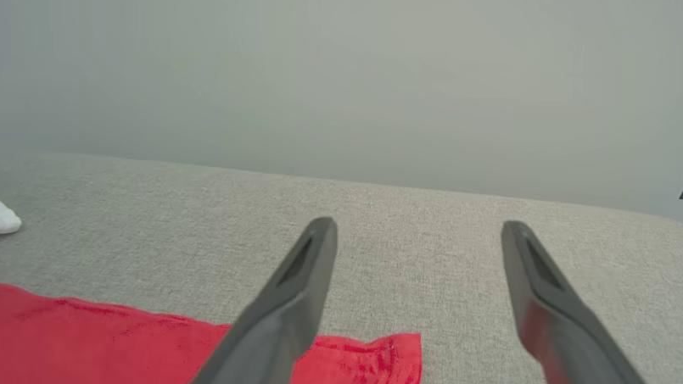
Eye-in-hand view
the surface at (61, 117) / the surface at (641, 33) distance = 0.807 m
depth at the surface at (414, 253) = 0.296 m
depth of the surface at (493, 145) = 0.530 m
Euclidean the surface at (411, 319)–the surface at (493, 145) = 0.357 m
distance from camera to the surface at (641, 33) = 0.415 m
lens-to-surface at (672, 53) distance = 0.417 m
